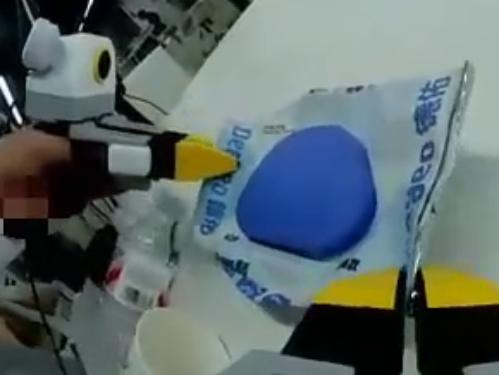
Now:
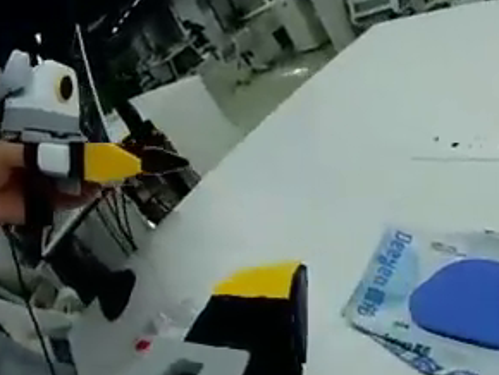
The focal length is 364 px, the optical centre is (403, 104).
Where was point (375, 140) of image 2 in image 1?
out of view
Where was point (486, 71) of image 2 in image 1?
out of view
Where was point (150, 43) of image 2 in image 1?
hidden
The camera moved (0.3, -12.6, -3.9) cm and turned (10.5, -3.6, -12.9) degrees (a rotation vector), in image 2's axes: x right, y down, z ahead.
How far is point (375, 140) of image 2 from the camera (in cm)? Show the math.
Match in image 1: out of view, so can't triangulate
Depth by eye ≈ 54.0 cm
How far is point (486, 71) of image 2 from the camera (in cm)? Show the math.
Match in image 1: out of view, so can't triangulate
Depth by eye ≈ 59.5 cm
